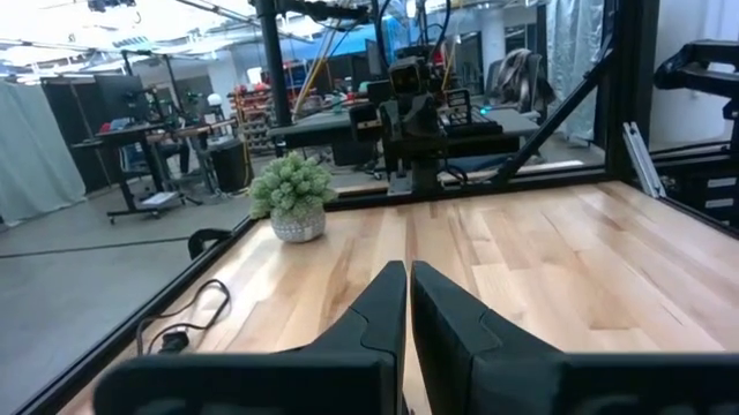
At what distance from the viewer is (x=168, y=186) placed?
170.81 inches

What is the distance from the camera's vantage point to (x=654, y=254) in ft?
1.416

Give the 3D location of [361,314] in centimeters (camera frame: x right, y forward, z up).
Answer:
(-0.2, 7.2, -2.0)

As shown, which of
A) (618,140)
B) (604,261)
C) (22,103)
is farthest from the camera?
(22,103)

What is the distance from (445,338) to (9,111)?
5527 mm

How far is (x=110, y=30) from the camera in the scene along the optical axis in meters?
4.406

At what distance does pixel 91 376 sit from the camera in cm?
37.0

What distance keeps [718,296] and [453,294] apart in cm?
41.8

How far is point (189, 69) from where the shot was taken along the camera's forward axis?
15.224 feet

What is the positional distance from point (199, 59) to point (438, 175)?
16.061 feet

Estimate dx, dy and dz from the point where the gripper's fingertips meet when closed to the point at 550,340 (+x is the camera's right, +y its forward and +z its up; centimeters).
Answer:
(14.8, 22.3, -9.7)

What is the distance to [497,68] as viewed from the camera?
2.776 m

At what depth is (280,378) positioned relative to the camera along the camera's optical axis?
0.035 m

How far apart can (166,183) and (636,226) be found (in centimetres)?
472.4

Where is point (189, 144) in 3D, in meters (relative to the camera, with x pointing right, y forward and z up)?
(-2.199, 4.471, 0.806)

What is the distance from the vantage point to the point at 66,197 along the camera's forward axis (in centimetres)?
439.2

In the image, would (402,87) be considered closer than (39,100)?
Yes

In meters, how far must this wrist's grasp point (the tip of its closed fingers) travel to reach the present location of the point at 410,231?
0.479

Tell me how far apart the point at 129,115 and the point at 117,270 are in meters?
2.297

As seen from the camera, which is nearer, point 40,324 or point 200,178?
point 40,324

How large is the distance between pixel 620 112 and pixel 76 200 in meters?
5.575

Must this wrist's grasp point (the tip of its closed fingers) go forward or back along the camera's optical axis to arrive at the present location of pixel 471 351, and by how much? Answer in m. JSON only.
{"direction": "back", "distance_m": 0.051}

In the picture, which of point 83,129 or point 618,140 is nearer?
point 618,140

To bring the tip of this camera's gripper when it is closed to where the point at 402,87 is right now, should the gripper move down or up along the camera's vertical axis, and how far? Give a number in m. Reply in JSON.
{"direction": "up", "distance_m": 0.195}

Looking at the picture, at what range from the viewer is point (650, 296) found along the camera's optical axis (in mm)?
366

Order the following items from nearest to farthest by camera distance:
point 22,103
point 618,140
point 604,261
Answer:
point 604,261 < point 618,140 < point 22,103

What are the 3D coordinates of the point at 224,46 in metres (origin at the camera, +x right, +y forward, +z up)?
(-1.858, 4.651, 2.070)
